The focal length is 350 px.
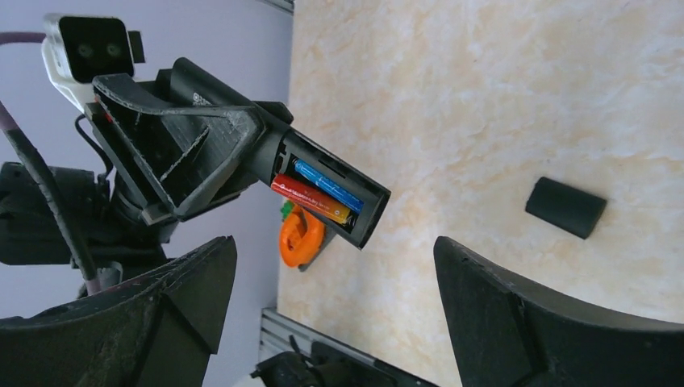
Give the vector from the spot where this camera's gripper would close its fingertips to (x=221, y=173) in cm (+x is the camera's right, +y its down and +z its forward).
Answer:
(-6.2, -3.3, 4.3)

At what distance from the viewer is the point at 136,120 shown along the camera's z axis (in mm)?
210

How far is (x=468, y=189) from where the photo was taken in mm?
414

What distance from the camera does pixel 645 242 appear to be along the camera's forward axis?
284mm

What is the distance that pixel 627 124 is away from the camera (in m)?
0.30

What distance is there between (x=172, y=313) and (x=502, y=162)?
37.4 centimetres

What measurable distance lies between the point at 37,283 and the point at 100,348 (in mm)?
666

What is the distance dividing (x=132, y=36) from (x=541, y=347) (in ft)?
0.99

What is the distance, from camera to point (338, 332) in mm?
580

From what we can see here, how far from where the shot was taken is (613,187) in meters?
0.30

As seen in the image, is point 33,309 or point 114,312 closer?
point 114,312

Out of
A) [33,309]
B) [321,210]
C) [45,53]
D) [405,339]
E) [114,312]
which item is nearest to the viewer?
[114,312]

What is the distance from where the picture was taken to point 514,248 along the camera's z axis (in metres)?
0.37

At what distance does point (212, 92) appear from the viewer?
19.3 centimetres

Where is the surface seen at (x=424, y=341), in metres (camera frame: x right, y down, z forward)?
(0.106, 0.187, 0.445)

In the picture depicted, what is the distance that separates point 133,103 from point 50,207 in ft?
0.34

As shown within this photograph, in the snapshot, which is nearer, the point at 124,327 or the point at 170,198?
the point at 124,327

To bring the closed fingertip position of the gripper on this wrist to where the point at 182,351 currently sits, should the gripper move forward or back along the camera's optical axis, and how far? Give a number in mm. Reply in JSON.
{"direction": "back", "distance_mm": 51}

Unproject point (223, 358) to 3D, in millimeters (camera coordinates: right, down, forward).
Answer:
(-250, 343, 731)

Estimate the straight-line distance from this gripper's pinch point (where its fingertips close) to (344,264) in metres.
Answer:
0.44

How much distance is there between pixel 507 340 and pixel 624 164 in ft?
0.99

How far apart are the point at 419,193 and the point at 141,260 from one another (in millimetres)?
332

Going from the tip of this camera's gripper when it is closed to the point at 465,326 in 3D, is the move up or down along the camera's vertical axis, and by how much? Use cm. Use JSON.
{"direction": "down", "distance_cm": 2.2}

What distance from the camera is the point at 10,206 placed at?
0.23 metres

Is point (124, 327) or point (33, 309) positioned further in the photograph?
point (33, 309)

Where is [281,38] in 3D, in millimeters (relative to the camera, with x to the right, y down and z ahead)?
(-145, -379, 836)

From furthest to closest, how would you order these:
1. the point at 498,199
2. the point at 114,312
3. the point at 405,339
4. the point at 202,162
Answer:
the point at 405,339 → the point at 498,199 → the point at 202,162 → the point at 114,312
